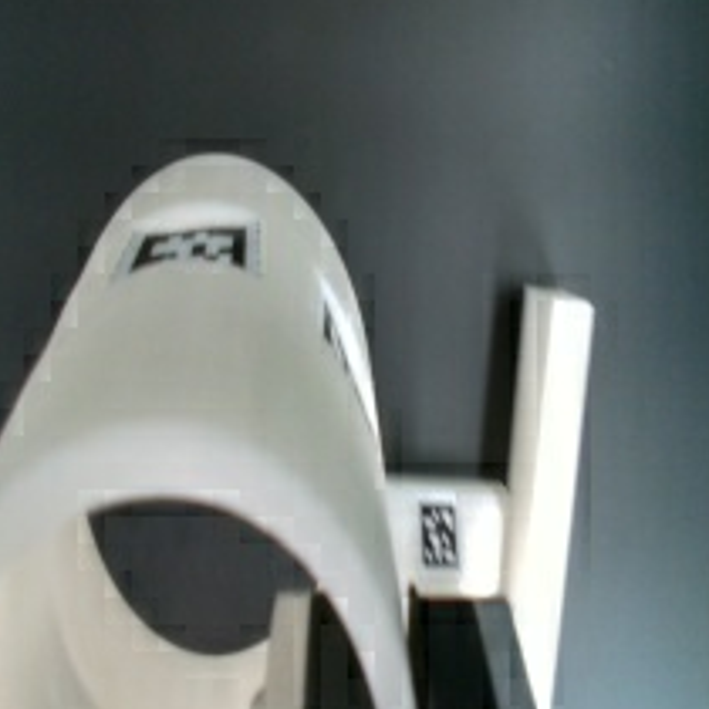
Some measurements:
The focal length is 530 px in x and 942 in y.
**Question:** Would you say pixel column 703, row 460 sits under 60 cm away from the camera? Answer yes or no.
**Answer:** yes

**Question:** Can you tell how far pixel column 656, row 403 is from the camera? Tell me briefly.
**Answer:** Maybe 31.9 cm.

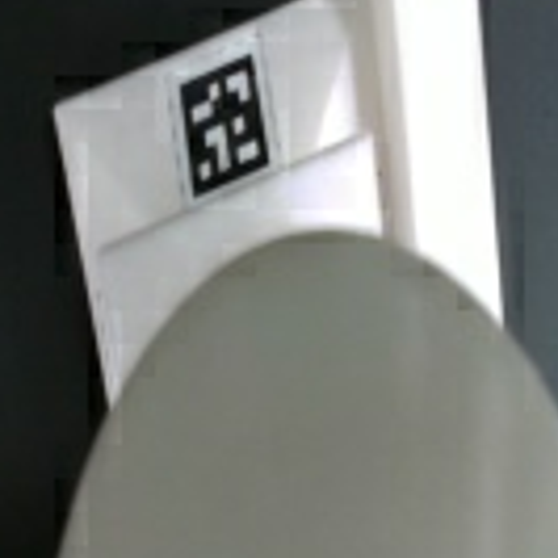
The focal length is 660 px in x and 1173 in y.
**Question:** Would you say pixel column 463, row 6 sits under 12 cm away from the camera? Answer yes or no.
**Answer:** no

**Question:** Can you tell how far pixel column 283, row 123 is from the camera? Tell me briefly.
**Answer:** Maybe 17.2 cm.

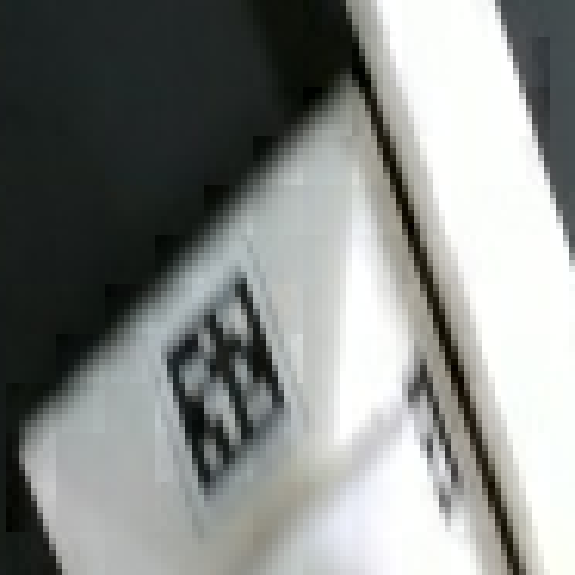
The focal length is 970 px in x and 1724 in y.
**Question:** Would you say pixel column 9, row 435 sits under 10 cm away from the camera? Answer yes or no.
**Answer:** no

**Question:** Can you tell how far pixel column 275, row 287 is from the camera? Tell me briefly.
**Answer:** Maybe 20.4 cm.

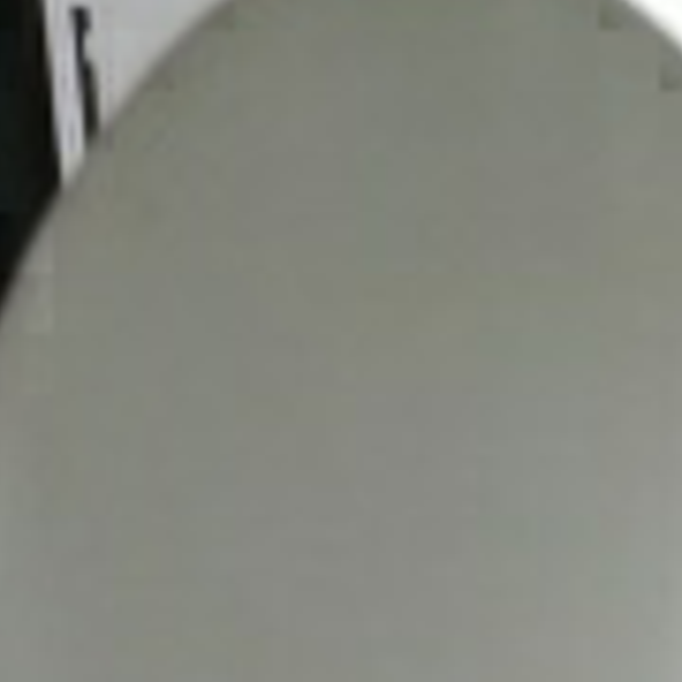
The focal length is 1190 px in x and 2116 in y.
**Question:** Would you say pixel column 534, row 625 sits under 3.1 cm away from the camera? Answer yes or no.
**Answer:** no

**Question:** Can you tell how far pixel column 678, row 3 is from the camera? Tell me briefly.
**Answer:** Maybe 16.9 cm.

